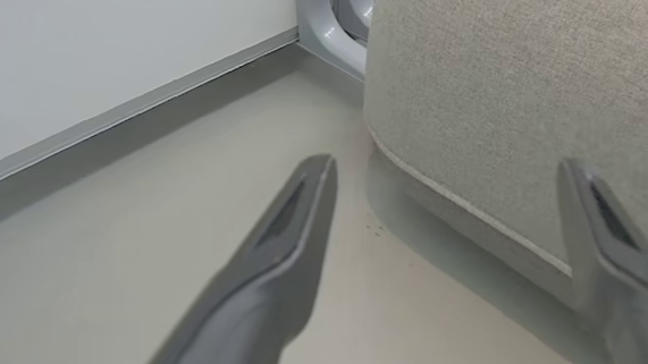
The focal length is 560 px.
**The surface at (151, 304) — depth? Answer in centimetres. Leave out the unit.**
48.8

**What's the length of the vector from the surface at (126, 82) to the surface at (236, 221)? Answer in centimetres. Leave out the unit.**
16.8

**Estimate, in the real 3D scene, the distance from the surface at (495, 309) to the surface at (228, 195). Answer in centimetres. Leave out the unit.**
27.6

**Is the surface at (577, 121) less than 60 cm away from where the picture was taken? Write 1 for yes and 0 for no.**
1

